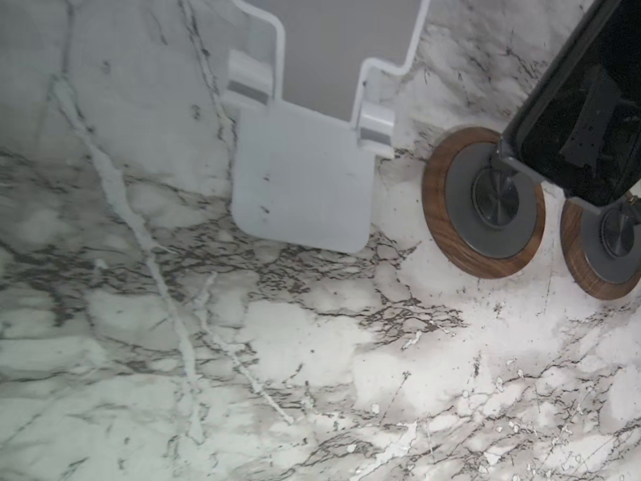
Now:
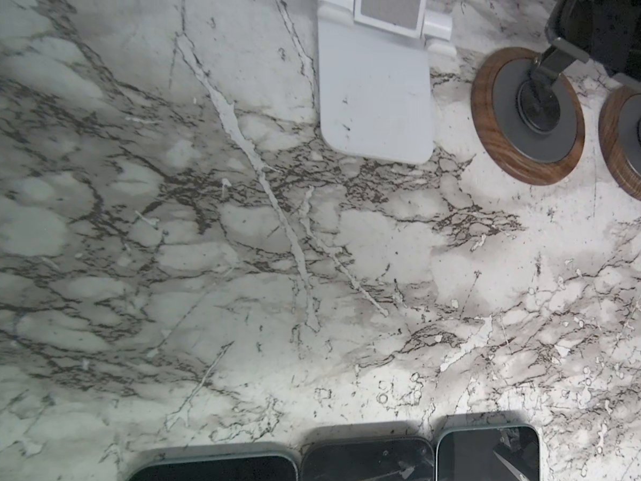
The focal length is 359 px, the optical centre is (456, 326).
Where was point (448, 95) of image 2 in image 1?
[397, 174]
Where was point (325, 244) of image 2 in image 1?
[223, 340]
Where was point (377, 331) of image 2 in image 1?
[278, 441]
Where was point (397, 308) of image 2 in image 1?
[305, 414]
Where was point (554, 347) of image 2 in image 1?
[483, 454]
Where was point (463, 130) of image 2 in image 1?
[409, 213]
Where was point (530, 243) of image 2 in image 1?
[470, 342]
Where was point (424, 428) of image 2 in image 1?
out of view
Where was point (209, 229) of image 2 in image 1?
[69, 321]
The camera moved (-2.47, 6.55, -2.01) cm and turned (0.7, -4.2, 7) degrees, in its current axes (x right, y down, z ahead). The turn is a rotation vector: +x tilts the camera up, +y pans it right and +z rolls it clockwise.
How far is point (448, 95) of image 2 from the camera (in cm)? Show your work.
Match in image 1: (397, 174)
Lens distortion: small, but non-square pixels can throw off triangulation
Estimated depth ≈ 24.1 cm
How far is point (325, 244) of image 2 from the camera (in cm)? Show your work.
Match in image 1: (223, 340)
Lens distortion: small
Corrected for the turn = (223, 340) rotated by (-0.7, 4.2, -7) degrees = (262, 369)
Parallax in y = 369 - 244 = 125 px
Pixels from centre = 369 - 326 = 43 px
Depth = (focal length * move down - pixels from centre * move ahead) / parallax = (359 * 6.55 - 43 * (-2.01)) / 125 = (2351.45 - (-86.43)) / 125 = 2437.88 / 125 = 19.5 cm
